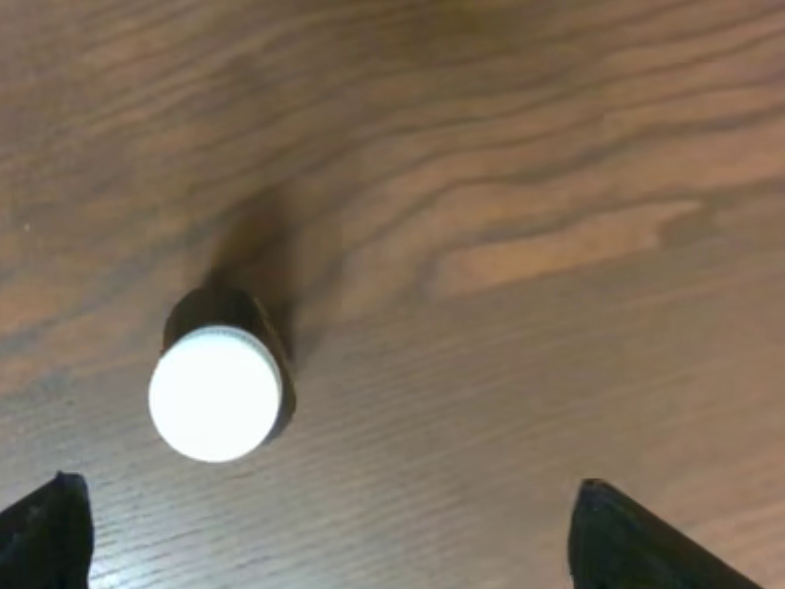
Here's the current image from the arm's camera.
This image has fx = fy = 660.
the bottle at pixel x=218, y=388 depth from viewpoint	15.0 centimetres
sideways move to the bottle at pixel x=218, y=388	left: 2.6 centimetres
